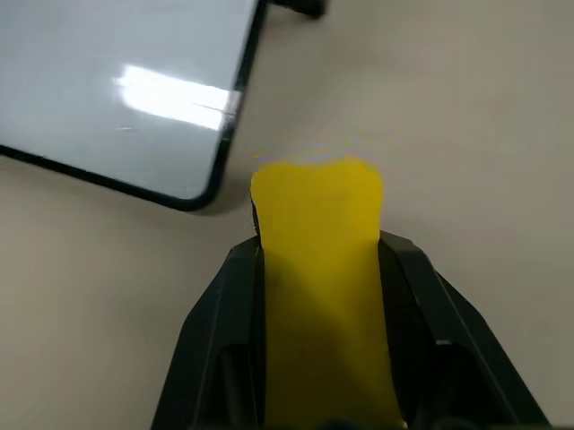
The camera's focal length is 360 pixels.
Prompt: Give the 3D distance separating the eraser @ column 317, row 242 and the spot at column 293, row 340.
Response: 0.024 metres

Prompt: Tell me the distance from the viewpoint to the eraser @ column 317, row 242.
a) 0.086 metres b) 0.137 metres
Response: a) 0.086 metres

Prompt: The spot at column 368, row 323 is how far from the spot at column 363, row 198?
a) 0.008 metres b) 0.004 metres c) 0.015 metres d) 0.032 metres
Response: d) 0.032 metres

Prompt: The spot at column 365, row 194 — depth?
a) 0.405 metres b) 0.093 metres c) 0.044 metres d) 0.194 metres
Response: b) 0.093 metres

Prompt: depth of the spot at column 293, row 340
a) 0.142 metres b) 0.080 metres
Response: b) 0.080 metres

Prompt: depth from camera for the spot at column 368, row 323
a) 0.081 metres b) 0.050 metres
Response: a) 0.081 metres

